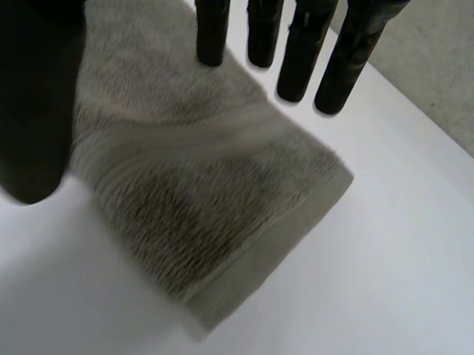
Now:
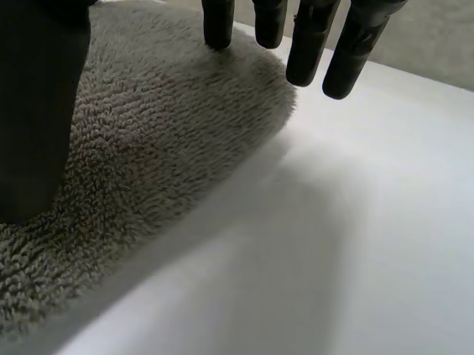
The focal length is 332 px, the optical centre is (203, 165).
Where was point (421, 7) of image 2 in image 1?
out of view
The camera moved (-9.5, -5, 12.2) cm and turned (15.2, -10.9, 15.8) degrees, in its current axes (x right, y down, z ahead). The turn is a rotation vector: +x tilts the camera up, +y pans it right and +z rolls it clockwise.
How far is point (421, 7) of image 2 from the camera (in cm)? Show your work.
In image 1: out of view, so can't triangulate
Depth ≈ 48.5 cm
